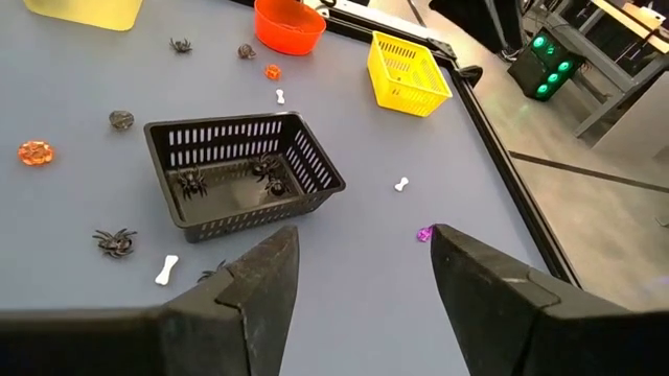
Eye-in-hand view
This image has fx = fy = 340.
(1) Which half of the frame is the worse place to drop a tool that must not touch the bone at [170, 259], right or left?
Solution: left
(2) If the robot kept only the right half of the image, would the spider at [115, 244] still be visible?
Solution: no
